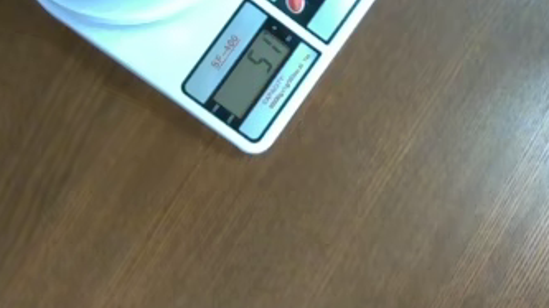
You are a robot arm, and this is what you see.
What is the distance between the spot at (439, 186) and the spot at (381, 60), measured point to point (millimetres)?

86 mm

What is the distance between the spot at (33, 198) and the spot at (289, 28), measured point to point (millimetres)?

186 mm

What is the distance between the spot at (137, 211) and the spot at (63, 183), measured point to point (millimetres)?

49 mm

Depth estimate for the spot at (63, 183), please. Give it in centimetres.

32.2 cm

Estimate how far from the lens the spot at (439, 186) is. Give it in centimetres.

33.3 cm

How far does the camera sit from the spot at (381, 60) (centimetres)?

34.0 cm

